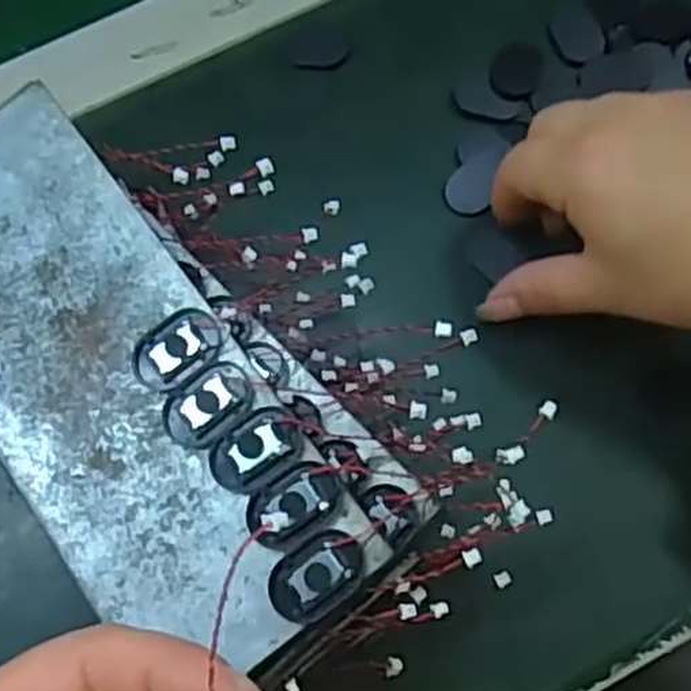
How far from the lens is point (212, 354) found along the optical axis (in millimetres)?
268

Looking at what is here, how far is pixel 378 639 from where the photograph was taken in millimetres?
304

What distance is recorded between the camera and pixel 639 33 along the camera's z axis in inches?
15.01

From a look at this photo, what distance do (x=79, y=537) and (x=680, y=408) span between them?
0.711 feet

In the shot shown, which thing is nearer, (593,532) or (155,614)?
(155,614)

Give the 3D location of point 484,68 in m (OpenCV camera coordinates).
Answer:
(0.060, -0.119, 0.380)

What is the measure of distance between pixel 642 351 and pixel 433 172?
4.36 inches

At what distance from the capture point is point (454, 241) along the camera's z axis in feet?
1.17

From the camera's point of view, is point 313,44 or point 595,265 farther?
point 313,44

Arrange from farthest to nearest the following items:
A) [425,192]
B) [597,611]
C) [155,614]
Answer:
[425,192] > [597,611] > [155,614]

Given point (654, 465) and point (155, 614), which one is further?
point (654, 465)

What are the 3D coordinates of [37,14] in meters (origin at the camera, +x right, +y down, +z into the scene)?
(-0.158, -0.170, 0.453)

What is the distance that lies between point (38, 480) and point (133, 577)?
0.139 feet

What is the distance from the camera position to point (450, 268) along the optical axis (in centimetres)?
35.4

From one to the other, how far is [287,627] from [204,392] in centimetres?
7.2

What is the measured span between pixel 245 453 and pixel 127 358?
0.165ft

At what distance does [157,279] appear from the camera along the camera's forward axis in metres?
0.28

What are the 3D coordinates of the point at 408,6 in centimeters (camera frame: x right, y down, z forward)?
(2.8, -15.0, 39.0)

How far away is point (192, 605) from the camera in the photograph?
254mm

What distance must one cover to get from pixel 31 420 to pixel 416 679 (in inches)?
6.10

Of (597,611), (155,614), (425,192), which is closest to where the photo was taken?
(155,614)

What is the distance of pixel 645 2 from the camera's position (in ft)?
1.27

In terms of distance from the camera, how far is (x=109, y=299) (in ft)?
0.92
